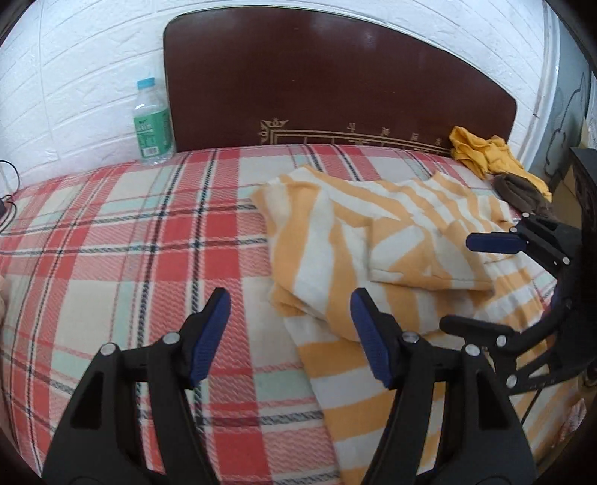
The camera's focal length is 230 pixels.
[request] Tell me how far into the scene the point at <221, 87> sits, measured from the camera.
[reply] Approximately 0.291 meters.
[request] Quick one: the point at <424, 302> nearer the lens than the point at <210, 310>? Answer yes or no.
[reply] No.
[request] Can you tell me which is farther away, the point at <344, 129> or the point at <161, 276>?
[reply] The point at <344, 129>.
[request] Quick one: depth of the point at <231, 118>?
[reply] Approximately 0.335 meters.
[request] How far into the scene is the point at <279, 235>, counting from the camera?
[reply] Approximately 0.197 meters.
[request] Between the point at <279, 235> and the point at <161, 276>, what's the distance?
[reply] Approximately 0.114 meters.
